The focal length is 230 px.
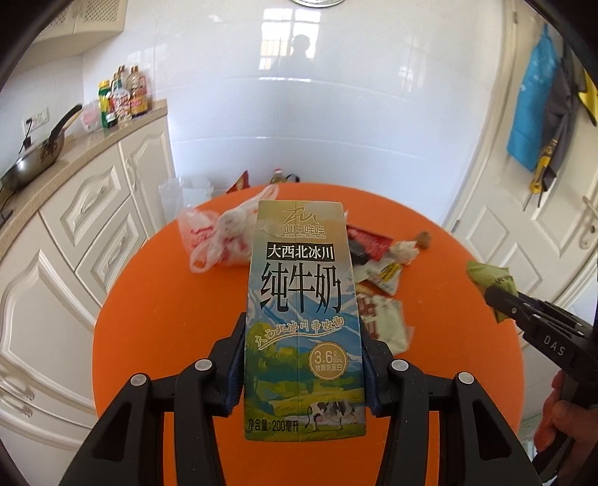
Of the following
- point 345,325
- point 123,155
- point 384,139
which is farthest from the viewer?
point 384,139

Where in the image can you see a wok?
(34,161)

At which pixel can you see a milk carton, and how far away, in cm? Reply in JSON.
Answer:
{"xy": [303, 299], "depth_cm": 9.8}

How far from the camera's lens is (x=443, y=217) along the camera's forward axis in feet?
3.308

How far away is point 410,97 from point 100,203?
1107 mm

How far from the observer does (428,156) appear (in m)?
0.805

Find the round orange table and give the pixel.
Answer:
(157, 322)

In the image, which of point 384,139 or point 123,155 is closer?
point 123,155

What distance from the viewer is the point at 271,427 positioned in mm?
68

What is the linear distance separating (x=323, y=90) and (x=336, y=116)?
11.4cm

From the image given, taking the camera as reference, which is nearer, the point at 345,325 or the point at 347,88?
the point at 345,325

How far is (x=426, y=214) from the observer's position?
1.017 metres

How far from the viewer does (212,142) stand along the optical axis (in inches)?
35.38

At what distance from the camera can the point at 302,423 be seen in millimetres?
69

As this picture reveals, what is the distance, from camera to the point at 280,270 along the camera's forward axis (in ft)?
0.348

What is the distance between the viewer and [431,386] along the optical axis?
0.063 m

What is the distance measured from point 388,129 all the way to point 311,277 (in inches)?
35.13

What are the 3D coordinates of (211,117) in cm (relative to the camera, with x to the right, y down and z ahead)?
(-35.5, -56.7, 81.2)

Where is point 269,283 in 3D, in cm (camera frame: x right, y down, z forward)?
(-1.2, 1.4, 10.2)

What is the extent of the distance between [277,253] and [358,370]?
6.4cm
